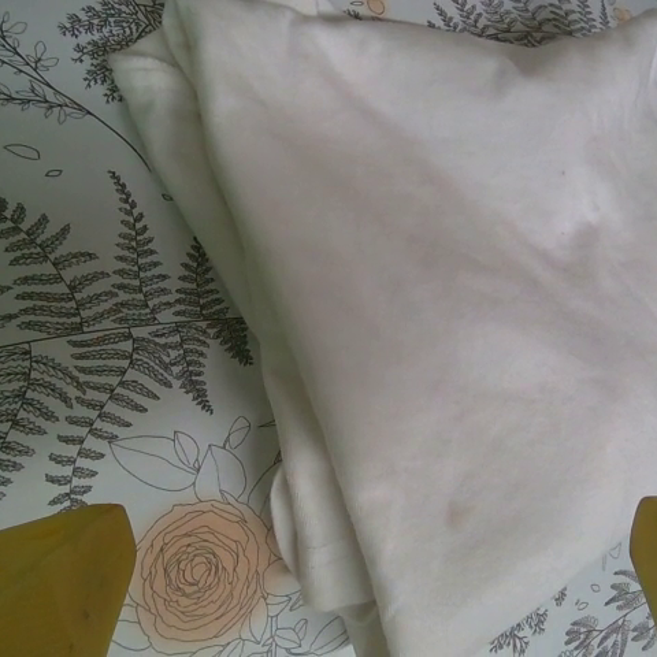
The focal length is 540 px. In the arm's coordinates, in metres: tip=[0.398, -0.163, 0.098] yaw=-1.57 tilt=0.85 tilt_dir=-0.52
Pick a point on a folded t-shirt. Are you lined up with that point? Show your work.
Folded t-shirt: at (449, 301)
Spot straight below the gripper: (250, 503)
Gap right in the image: about 0.050 m
Gap up in the image: about 0.060 m
Image right, in the arm's axes = (cos(yaw), sin(yaw)) = (cos(-1.57), sin(-1.57)) = (0.001, -1.000)
Image up, in the arm's axes = (-sin(yaw), cos(yaw)) = (1.000, 0.001)
Move = gap right * image right + gap up * image up = 0.050 * (0.001, -1.000) + 0.060 * (1.000, 0.001) = (0.060, -0.050) m
Target = tip + move = (0.398, -0.163) + (0.060, -0.050) = (0.458, -0.213) m
Length of the move = sqrt(0.060^2 + (-0.050)^2) = 0.078 m
Lined up (within 0.02 m)? 0.078 >= 0.02, so no
